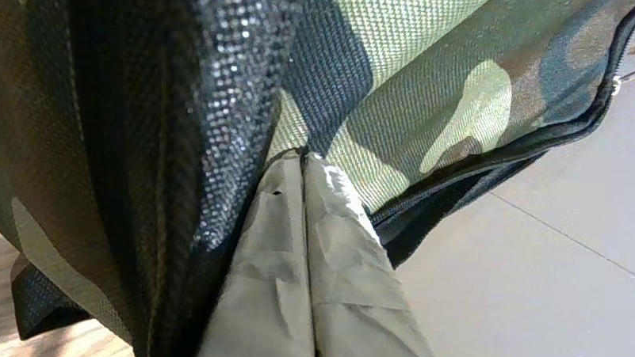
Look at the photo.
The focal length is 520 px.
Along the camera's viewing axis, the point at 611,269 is 695 millimeters out.
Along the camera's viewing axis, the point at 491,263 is 795 millimeters out.
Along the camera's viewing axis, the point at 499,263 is 788 millimeters out.
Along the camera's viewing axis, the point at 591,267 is 709 millimeters out.
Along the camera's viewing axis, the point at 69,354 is 341 millimeters out.
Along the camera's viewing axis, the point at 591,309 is 711 millimeters out.
